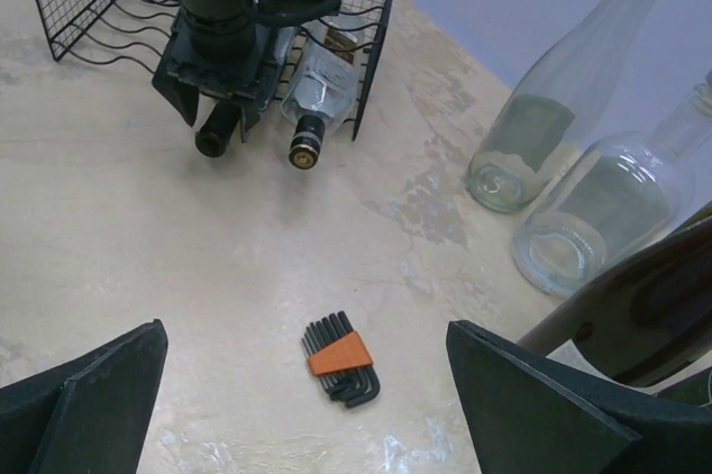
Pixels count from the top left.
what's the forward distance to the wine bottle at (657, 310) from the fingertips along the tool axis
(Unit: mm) Approximately 86 mm.
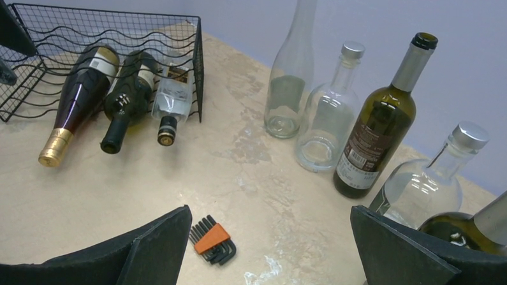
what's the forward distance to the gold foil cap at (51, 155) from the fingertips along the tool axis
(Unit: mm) Approximately 225 mm.
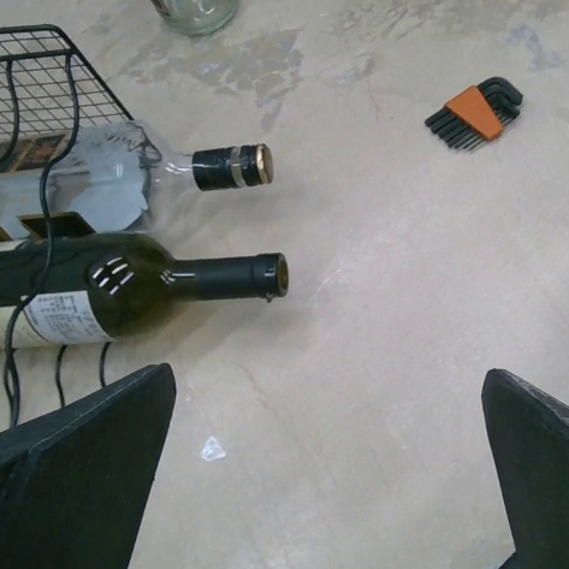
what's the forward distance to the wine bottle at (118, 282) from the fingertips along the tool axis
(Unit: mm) Approximately 145 mm.
